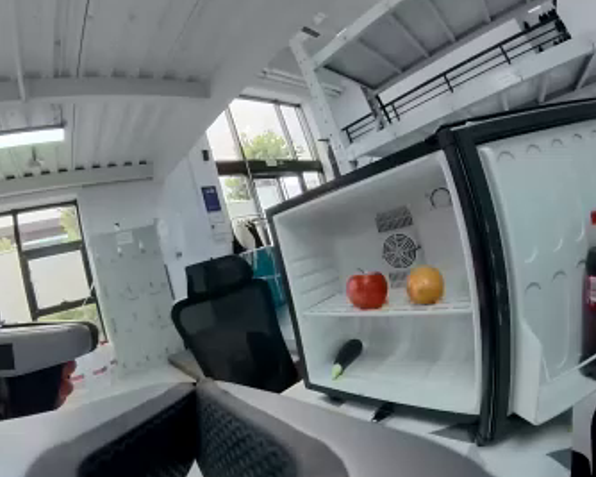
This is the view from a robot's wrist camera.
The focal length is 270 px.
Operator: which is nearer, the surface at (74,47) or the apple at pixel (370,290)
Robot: The apple at pixel (370,290).
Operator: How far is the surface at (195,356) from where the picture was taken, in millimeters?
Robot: ~991 millimeters.
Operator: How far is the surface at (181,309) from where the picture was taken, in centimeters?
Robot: ~103.1 centimeters.
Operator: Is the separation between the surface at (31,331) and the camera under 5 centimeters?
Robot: No.
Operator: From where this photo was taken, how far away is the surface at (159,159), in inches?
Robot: ~134.9 inches.
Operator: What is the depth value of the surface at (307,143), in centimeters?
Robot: ~610.8 centimeters.
